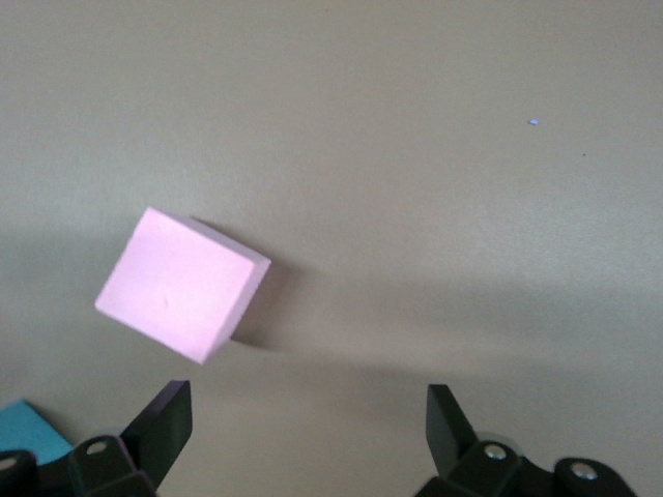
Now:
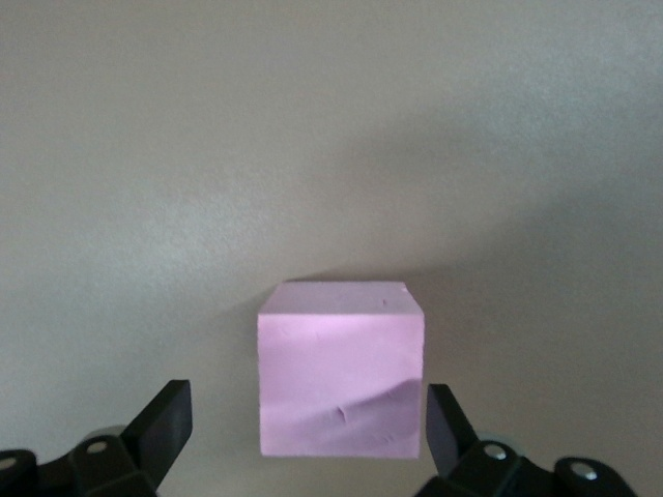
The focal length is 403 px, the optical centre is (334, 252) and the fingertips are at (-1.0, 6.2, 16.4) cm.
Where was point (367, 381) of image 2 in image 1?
[195, 289]
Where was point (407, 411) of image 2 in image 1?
[210, 324]
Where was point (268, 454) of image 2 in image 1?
[99, 307]
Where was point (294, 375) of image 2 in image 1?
[149, 261]
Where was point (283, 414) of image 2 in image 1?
[126, 284]
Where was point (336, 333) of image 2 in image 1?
[193, 247]
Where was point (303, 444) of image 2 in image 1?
[126, 312]
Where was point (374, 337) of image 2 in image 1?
[217, 261]
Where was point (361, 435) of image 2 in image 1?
[170, 325]
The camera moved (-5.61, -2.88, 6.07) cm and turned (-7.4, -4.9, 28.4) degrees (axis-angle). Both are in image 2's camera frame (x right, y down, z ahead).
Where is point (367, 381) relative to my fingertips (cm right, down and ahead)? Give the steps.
Same point in image 1: (195, 289)
Lens distortion: small
Corrected for the turn = (195, 289) rotated by (7.4, 4.9, -28.4) degrees = (253, 290)
Parallax in x = 253 − 367 = -114 px
Pixels from centre = 253 − 334 = -81 px
Depth = (focal length × move right − pixels from centre × move ahead) ÷ parallax = (403 × (-5.61) − (-81) × 6.07) ÷ (-114) = (-2260.83 − (-491.67)) ÷ (-114) = -1769.16 ÷ (-114) = 15.5 cm
Right of the camera = (x − centre x) × depth ÷ focal length = (367 − 334) × 15.5 ÷ 403 = 1.3 cm
Down from the camera = (y − centre y) × depth ÷ focal length = (381 − 252) × 15.5 ÷ 403 = 5.0 cm
Offset = (right, down, depth) − fingertips = (1.3, 5.0, 15.5) − (-1.0, 6.2, 16.4) = (2.3, -1.2, -0.9) cm
Between the fingers? maybe
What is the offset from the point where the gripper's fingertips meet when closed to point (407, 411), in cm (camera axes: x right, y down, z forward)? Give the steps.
Same point in image 1: (210, 324)
Lens distortion: small
Corrected for the turn = (210, 324) rotated by (7.4, 4.9, -28.4) degrees = (282, 312)
Parallax in x = 282 − 407 = -125 px
Pixels from centre = 282 − 334 = -52 px
Depth = (focal length × move right − pixels from centre × move ahead) ÷ parallax = (403 × (-5.61) − (-52) × 6.07) ÷ (-125) = (-2260.83 − (-315.64)) ÷ (-125) = -1945.19 ÷ (-125) = 15.6 cm
Right of the camera = (x − centre x) × depth ÷ focal length = (407 − 334) × 15.6 ÷ 403 = 2.8 cm
Down from the camera = (y − centre y) × depth ÷ focal length = (411 − 252) × 15.6 ÷ 403 = 6.2 cm
Offset = (right, down, depth) − fingertips = (2.8, 6.2, 15.6) − (-1.0, 6.2, 16.4) = (3.8, 0.0, -0.8) cm
Between the fingers? maybe
